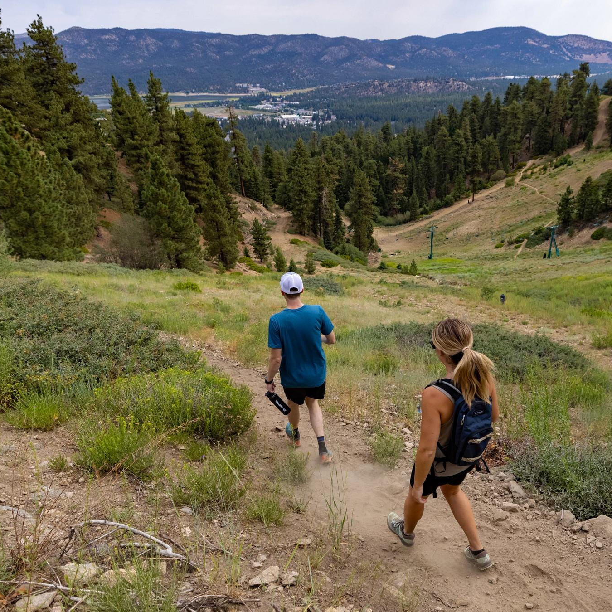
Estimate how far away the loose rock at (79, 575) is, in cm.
235.0
